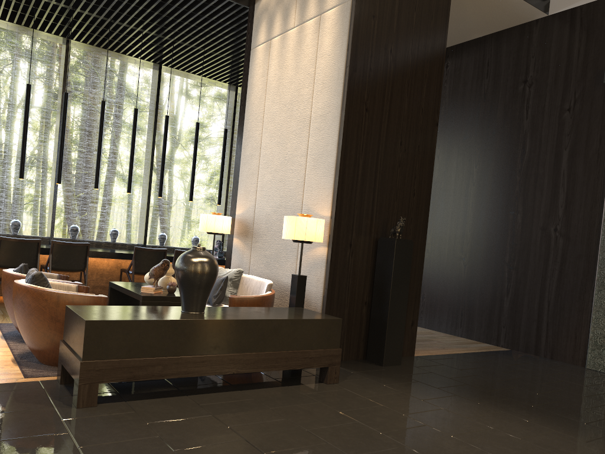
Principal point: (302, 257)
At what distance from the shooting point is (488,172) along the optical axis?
7.05 metres

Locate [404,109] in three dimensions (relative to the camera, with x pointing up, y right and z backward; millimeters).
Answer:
(1483, 1015, -5211)

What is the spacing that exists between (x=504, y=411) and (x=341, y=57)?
3391mm

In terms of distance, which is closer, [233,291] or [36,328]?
[36,328]

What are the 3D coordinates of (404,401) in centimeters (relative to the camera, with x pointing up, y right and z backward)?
(-105, 75, -384)

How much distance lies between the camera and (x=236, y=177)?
21.3 ft

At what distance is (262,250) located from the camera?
5884 mm

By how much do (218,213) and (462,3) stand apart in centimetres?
393

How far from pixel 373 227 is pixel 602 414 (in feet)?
8.03

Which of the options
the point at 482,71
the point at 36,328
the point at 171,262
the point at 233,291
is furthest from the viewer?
the point at 171,262

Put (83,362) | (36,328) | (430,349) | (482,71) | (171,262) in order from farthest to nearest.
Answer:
1. (171,262)
2. (482,71)
3. (430,349)
4. (36,328)
5. (83,362)

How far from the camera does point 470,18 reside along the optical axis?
674cm

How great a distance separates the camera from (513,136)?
6766 millimetres

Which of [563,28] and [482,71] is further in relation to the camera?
[482,71]

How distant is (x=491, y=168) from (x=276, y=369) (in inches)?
183

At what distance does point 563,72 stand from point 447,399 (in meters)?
4.48

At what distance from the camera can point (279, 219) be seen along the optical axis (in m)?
5.64

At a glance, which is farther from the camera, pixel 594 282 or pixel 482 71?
pixel 482 71

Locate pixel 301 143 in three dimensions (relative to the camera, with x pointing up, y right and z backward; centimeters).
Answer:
(118, -2, -539)

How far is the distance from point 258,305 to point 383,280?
47.6 inches

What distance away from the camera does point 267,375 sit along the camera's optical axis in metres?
4.20

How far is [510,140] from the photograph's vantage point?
22.3 feet

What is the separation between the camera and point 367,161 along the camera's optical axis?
16.4 ft
